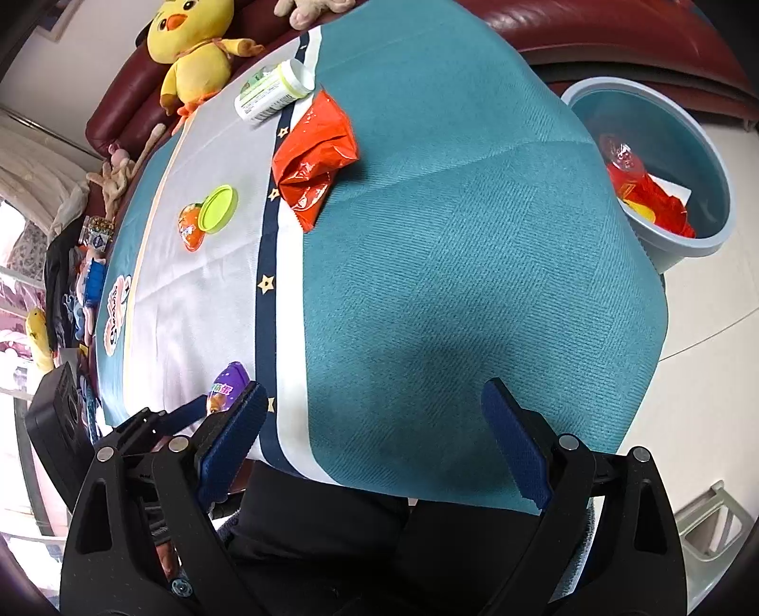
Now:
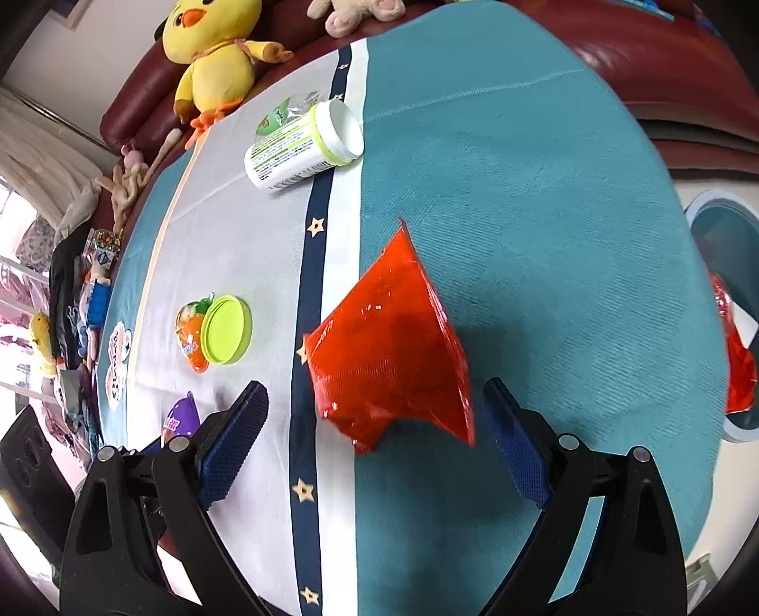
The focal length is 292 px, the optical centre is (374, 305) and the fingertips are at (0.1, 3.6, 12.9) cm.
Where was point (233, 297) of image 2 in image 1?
[225, 186]
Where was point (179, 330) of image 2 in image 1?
[182, 220]
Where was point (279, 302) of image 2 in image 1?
[258, 179]
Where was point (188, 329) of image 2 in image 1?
[189, 218]
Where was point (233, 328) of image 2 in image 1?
[223, 203]
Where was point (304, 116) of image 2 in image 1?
[274, 70]
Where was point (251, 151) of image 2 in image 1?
[239, 97]
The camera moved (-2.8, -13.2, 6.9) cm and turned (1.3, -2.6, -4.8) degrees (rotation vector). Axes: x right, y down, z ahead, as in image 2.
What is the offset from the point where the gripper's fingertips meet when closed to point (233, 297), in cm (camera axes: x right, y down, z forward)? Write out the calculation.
Match in image 1: (225, 186)
Lens distortion: too large to triangulate
Depth by eye ≈ 21.1 cm
Right of the camera ≈ -11.2 cm
Down from the camera ≈ -0.6 cm
Offset = (right, down, depth) − fingertips = (-11.2, -0.6, 21.1) − (0.1, 3.6, 12.9) = (-11.3, -4.2, 8.2) cm
Is that point where the fingertips would close? no
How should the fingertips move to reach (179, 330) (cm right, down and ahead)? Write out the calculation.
Match in image 1: (182, 220)
Lens distortion: too large to triangulate
Depth by eye ≈ 21.5 cm
Right of the camera ≈ -17.2 cm
Down from the camera ≈ 2.2 cm
Offset = (right, down, depth) − fingertips = (-17.2, 2.2, 21.5) − (0.1, 3.6, 12.9) = (-17.3, -1.4, 8.6) cm
Is that point where the fingertips would close? no
